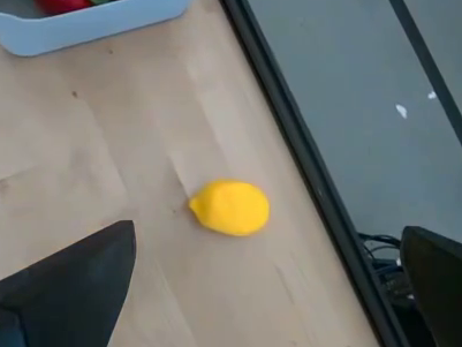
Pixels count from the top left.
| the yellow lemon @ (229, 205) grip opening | 4.4 centimetres |
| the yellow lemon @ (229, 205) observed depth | 30.7 centimetres |
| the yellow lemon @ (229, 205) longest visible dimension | 6.5 centimetres |
